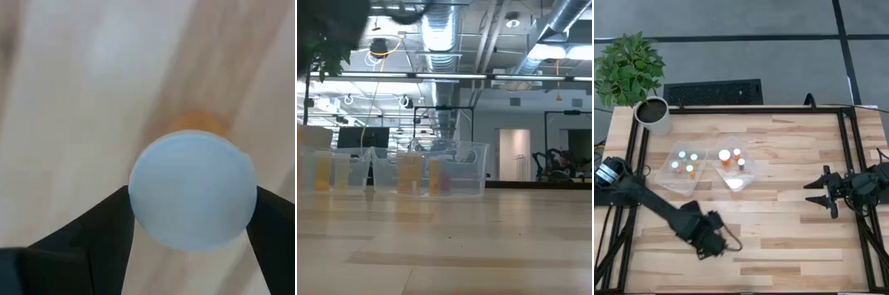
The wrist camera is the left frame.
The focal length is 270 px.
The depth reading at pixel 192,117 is 148 millimeters.
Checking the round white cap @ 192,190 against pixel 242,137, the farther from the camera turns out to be pixel 242,137.
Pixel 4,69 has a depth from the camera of 162 millimeters.
